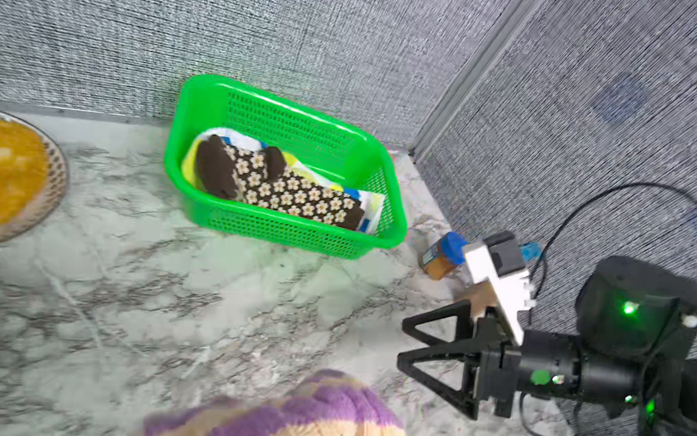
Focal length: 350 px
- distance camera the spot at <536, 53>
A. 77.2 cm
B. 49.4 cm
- A. 77.2 cm
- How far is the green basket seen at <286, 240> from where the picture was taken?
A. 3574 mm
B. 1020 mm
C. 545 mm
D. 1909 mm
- C. 545 mm
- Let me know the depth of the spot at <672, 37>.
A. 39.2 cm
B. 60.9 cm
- B. 60.9 cm
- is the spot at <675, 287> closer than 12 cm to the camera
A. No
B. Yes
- A. No
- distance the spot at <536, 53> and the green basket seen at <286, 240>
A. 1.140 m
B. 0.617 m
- B. 0.617 m
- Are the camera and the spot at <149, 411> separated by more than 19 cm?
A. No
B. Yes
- B. Yes
